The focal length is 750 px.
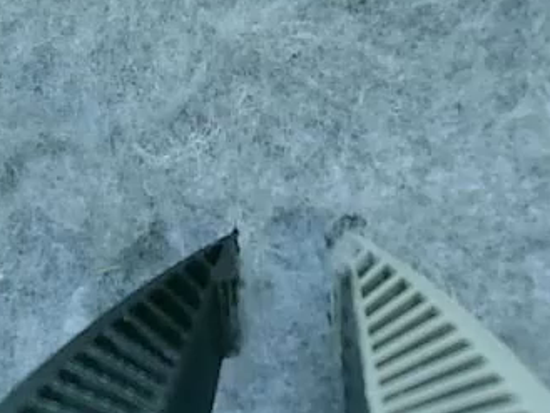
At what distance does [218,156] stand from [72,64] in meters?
0.037

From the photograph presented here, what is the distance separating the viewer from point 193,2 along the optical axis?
136 mm

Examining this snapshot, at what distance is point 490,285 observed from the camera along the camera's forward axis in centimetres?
11.9

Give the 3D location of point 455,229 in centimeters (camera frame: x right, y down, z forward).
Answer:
(2.9, 0.4, 12.1)

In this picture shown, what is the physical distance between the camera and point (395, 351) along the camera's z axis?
0.101 m

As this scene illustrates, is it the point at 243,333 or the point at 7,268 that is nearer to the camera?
the point at 243,333

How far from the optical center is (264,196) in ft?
0.438

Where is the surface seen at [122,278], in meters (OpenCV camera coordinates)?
(-0.029, 0.014, 0.146)

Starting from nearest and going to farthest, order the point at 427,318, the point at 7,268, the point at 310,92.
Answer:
the point at 427,318 < the point at 310,92 < the point at 7,268

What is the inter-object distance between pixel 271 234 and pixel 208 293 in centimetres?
2.5

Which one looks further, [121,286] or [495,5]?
[121,286]

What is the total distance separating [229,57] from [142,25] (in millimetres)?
20

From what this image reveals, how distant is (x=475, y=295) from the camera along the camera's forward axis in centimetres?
12.1

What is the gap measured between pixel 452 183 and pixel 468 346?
30 mm

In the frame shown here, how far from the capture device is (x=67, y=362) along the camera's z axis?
95mm

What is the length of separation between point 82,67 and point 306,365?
7.1 cm

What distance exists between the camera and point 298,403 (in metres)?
0.134

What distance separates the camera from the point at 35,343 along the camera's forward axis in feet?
0.511

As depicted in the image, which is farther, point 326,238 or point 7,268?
point 7,268

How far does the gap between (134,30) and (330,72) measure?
4.0cm

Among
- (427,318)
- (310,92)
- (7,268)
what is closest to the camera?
(427,318)

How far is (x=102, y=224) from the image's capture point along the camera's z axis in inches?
5.79

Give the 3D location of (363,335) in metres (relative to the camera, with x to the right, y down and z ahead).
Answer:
(0.012, 0.017, 0.104)
